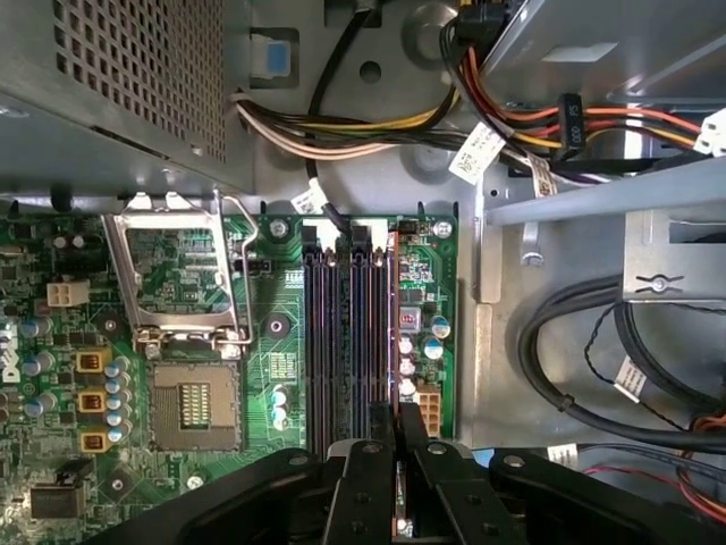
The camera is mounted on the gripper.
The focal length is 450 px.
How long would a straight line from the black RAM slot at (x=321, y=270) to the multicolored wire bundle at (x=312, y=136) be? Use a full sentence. The distance of the black RAM slot at (x=321, y=270) from the multicolored wire bundle at (x=312, y=136) is about 2.2 inches.
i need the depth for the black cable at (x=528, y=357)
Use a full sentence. From the viewpoint of this photo, the black cable at (x=528, y=357) is 8.3 inches away.
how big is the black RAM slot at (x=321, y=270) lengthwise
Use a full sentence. The overall length of the black RAM slot at (x=321, y=270) works out to 3.6 inches.
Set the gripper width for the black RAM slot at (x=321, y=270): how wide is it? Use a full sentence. The width of the black RAM slot at (x=321, y=270) is 0.6 inches.
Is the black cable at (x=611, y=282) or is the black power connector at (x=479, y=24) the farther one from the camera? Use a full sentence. Between the black cable at (x=611, y=282) and the black power connector at (x=479, y=24), the object deeper in the scene is the black cable.
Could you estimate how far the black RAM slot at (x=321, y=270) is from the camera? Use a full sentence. The estimated depth of the black RAM slot at (x=321, y=270) from the camera is 7.6 inches.
